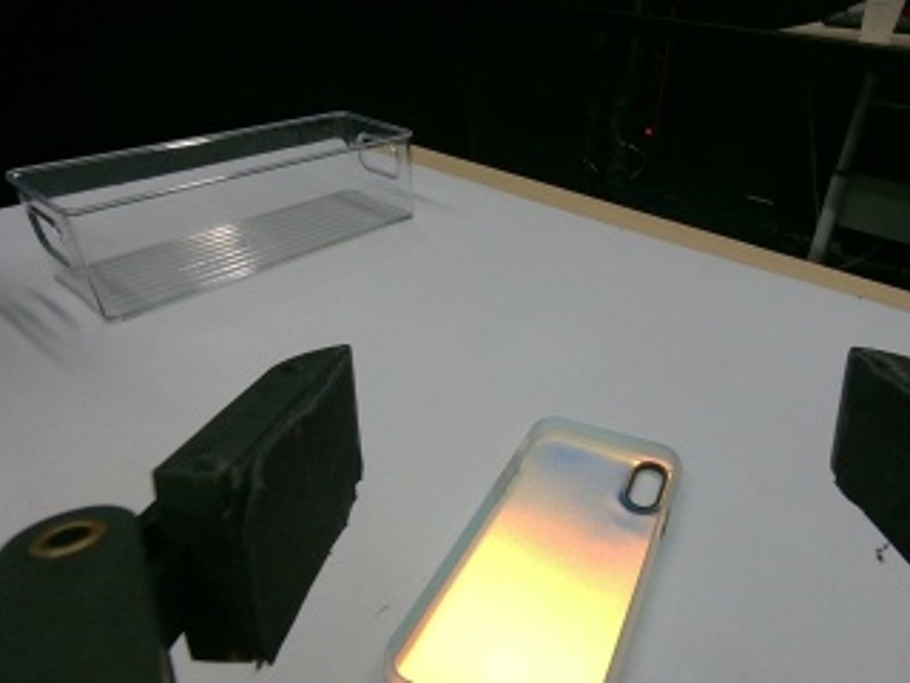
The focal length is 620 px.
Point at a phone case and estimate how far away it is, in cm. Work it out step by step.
Position in the image: (547, 570)
Edge pixels: (460, 542), (641, 600)
Apparent size = sqrt((641 - 460)^2 + (600 - 542)^2) = 190 px
Actual size ≈ 7.5 cm
Distance = focal length * actual size / apparent size = 620 * 7.5 / 190 = 24.5 cm
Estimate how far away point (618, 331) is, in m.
0.395
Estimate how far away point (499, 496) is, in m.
0.273
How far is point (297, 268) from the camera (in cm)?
44.8
